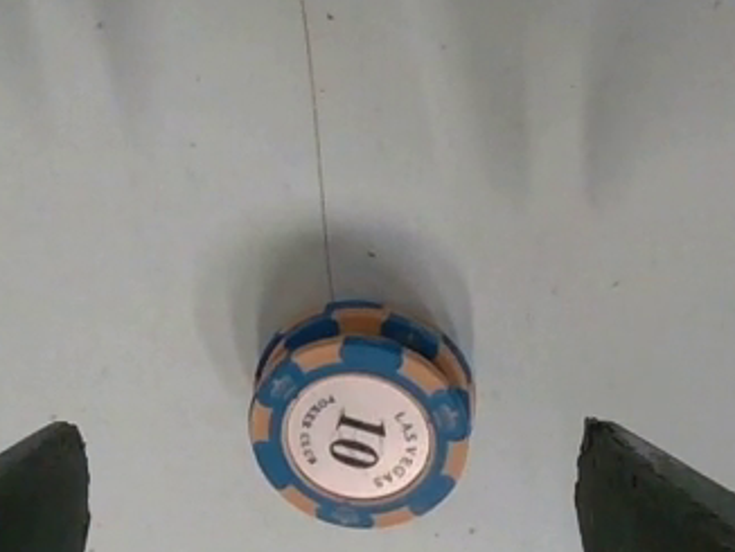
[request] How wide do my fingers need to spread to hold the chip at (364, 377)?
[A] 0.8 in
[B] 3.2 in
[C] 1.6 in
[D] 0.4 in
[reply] C
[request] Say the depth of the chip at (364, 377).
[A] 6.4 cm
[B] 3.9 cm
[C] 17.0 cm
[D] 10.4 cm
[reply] C
